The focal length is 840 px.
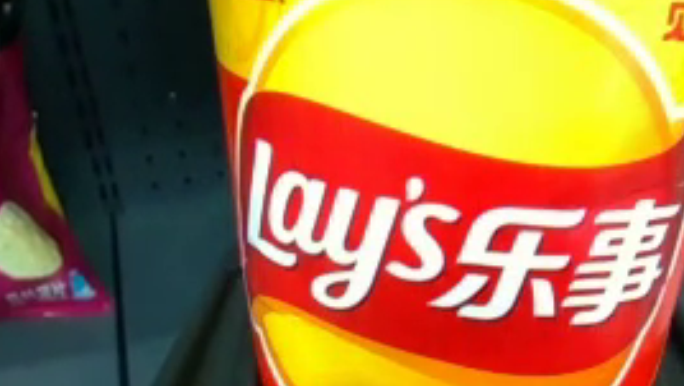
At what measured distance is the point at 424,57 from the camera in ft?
0.228

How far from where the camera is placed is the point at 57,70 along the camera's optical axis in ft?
1.934

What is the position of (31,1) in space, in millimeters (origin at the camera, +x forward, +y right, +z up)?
(565, -199, 122)

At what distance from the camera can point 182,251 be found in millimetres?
598

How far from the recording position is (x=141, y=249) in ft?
1.984

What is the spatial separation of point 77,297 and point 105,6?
7.59 inches

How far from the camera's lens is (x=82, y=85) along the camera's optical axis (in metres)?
0.599

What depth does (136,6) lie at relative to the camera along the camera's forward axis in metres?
0.579

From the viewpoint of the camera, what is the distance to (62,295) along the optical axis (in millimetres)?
549

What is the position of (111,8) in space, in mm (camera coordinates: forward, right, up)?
(577, -152, 120)

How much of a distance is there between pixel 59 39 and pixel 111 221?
132mm

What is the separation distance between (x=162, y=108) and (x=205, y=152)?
0.151 feet

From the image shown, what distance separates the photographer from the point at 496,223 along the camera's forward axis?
7.4 centimetres

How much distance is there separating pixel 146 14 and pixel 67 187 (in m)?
0.142

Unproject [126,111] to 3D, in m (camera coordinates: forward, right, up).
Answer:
(0.613, -0.153, 0.057)

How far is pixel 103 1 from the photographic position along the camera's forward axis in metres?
0.573

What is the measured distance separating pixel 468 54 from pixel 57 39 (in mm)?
557
